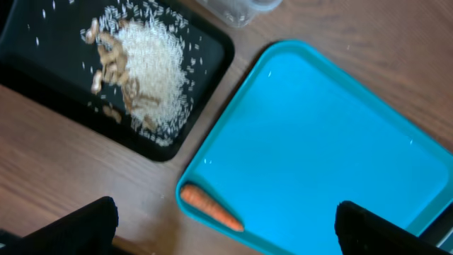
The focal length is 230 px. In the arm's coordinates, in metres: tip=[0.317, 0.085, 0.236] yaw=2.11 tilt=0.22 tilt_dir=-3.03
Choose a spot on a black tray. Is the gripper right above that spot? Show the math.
Black tray: at (44, 74)
Spot straight below the gripper: (211, 108)
Error right in the picture ≈ -0.217 m
Error up in the picture ≈ 0.047 m
Picture right, in the arm's axes = (cos(yaw), sin(yaw)) = (cos(2.11), sin(2.11)) = (-0.513, 0.858)
Picture up, in the arm's axes = (-sin(yaw), cos(yaw)) = (-0.858, -0.513)
Move = error right × picture right + error up × picture up = -0.217 × (-0.513, 0.858) + 0.047 × (-0.858, -0.513) = (0.071, -0.210) m
Target = tip + move = (0.317, 0.085) + (0.071, -0.210) = (0.388, -0.125) m
Length of the move = √(0.071² + (-0.210)²) = 0.222 m
Lined up (within 0.02 m)? 0.222 ≥ 0.02, so no
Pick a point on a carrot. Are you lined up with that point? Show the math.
Carrot: at (194, 195)
Spot straight below the gripper: (211, 108)
Error right in the picture ≈ -0.026 m
Error up in the picture ≈ -0.127 m
Picture right, in the arm's axes = (cos(yaw), sin(yaw)) = (cos(2.11), sin(2.11)) = (-0.513, 0.858)
Picture up, in the arm's axes = (-sin(yaw), cos(yaw)) = (-0.858, -0.513)
Move = error right × picture right + error up × picture up = -0.026 × (-0.513, 0.858) + (-0.127) × (-0.858, -0.513) = (0.122, 0.043) m
Target = tip + move = (0.317, 0.085) + (0.122, 0.043) = (0.439, 0.128) m
Length of the move = √(0.122² + 0.043²) = 0.129 m
Lined up (within 0.02 m)? 0.129 ≥ 0.02, so no
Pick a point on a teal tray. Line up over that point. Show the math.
Teal tray: at (310, 147)
Spot straight below the gripper: (211, 108)
Error right in the picture ≈ 0.152 m
Error up in the picture ≈ -0.061 m
Picture right, in the arm's axes = (cos(yaw), sin(yaw)) = (cos(2.11), sin(2.11)) = (-0.513, 0.858)
Picture up, in the arm's axes = (-sin(yaw), cos(yaw)) = (-0.858, -0.513)
Move = error right × picture right + error up × picture up = 0.152 × (-0.513, 0.858) + (-0.061) × (-0.858, -0.513) = (-0.026, 0.162) m
Target = tip + move = (0.317, 0.085) + (-0.026, 0.162) = (0.291, 0.247) m
Length of the move = √((-0.026)² + 0.162²) = 0.164 m
Lined up before the move (within 0.02 m)? 0.164 ≥ 0.02, so no
